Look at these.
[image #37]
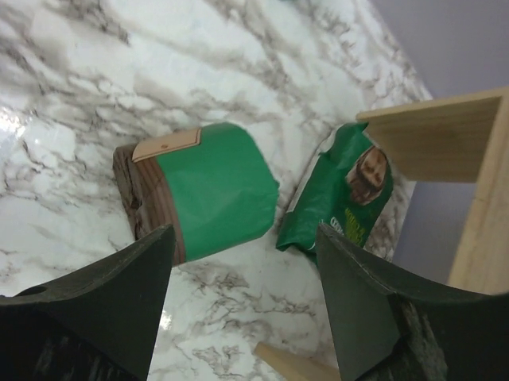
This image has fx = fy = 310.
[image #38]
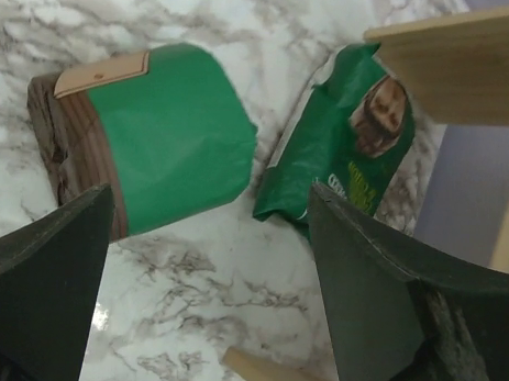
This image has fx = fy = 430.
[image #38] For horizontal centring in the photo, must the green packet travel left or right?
left
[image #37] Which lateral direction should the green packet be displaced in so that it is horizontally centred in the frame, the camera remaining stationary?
left
